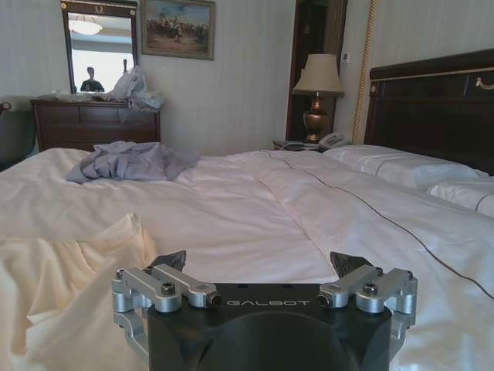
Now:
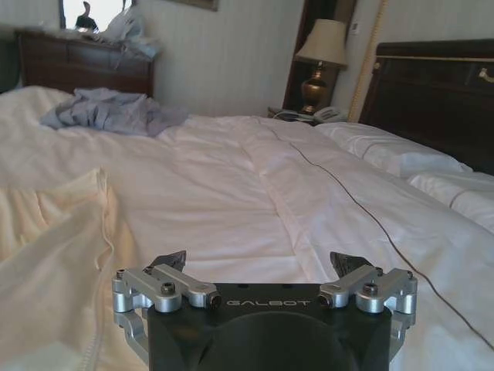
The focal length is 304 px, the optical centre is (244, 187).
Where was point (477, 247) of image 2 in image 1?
out of view
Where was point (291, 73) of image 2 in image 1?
[290, 107]
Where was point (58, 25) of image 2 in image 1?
[69, 91]
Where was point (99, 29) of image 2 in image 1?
[105, 90]
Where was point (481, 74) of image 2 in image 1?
[477, 84]
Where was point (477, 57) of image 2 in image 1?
[471, 68]
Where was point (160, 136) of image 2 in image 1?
[178, 179]
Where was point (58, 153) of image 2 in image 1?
[88, 205]
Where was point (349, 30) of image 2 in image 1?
[340, 60]
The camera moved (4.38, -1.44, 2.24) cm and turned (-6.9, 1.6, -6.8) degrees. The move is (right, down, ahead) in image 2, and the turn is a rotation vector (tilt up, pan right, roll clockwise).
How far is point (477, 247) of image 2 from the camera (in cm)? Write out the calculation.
In image 1: out of view, so can't triangulate
Depth ≈ 59.2 cm
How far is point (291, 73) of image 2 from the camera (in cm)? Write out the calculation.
In image 1: (290, 107)
Lens distortion: small
With the camera's turn undone = (290, 107) rotated by (6.9, -1.6, 6.8) degrees = (295, 73)
Shift in x = 295 - 291 = 4 px, too small to triangulate
Depth ≈ 363.2 cm
